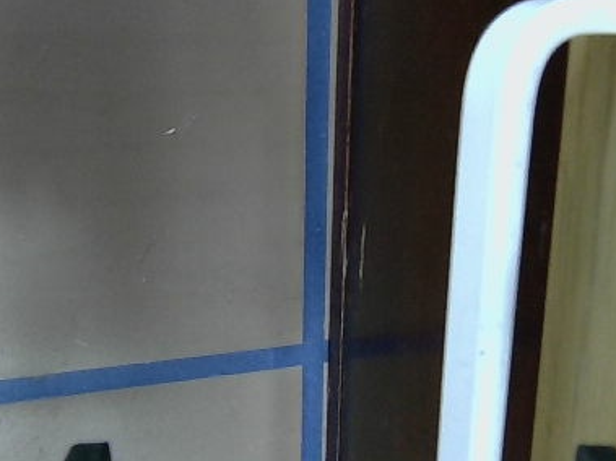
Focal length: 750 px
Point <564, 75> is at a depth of 16.6 cm.
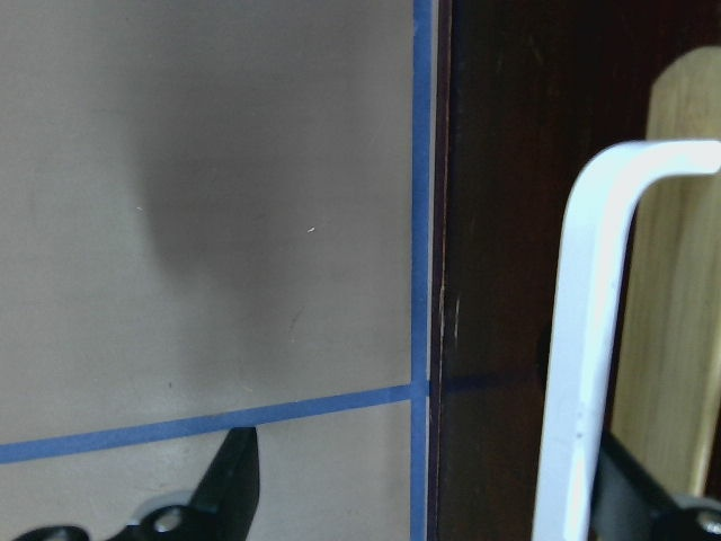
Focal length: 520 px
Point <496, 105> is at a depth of 22.6 cm.
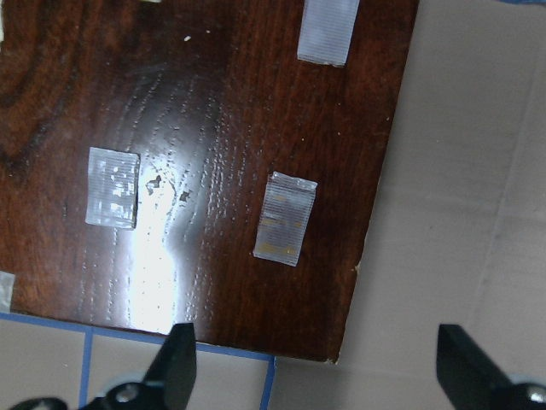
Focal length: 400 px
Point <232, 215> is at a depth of 26.9 cm.
